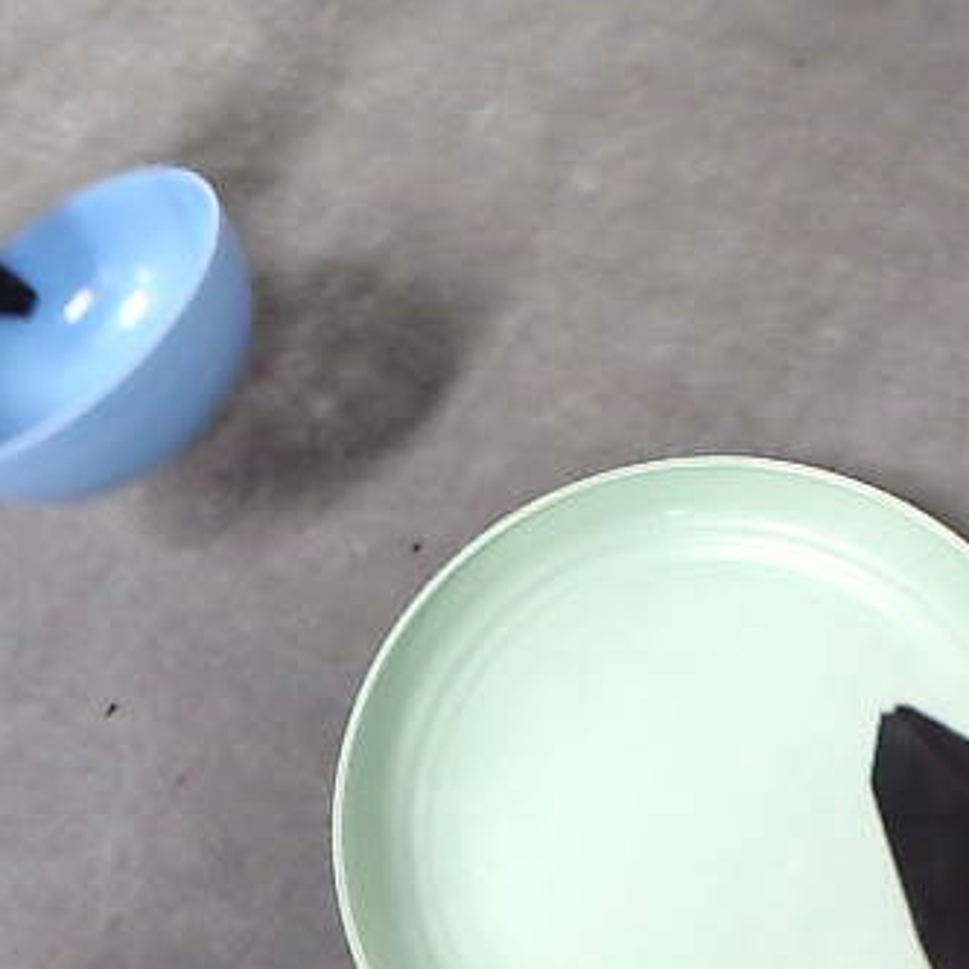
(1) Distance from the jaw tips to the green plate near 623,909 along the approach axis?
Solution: Approx. 7.1 inches.
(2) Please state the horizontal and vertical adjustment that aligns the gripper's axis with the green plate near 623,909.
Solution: You'd move 2.4 inches right and 6.9 inches down.
